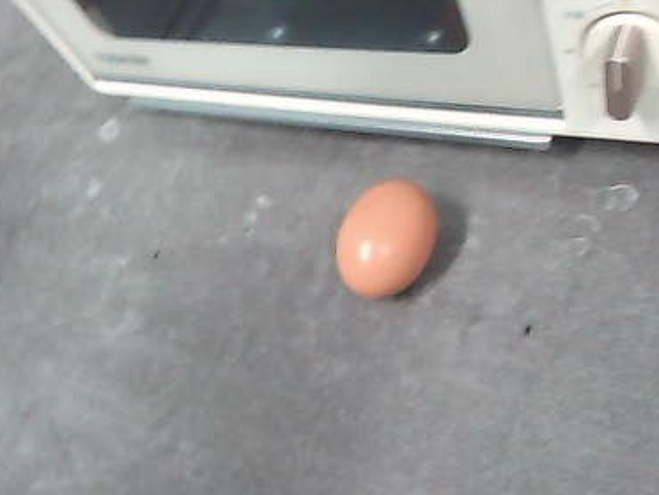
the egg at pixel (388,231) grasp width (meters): 0.045
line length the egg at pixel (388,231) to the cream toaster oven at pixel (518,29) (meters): 0.097
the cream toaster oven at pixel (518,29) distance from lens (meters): 0.315
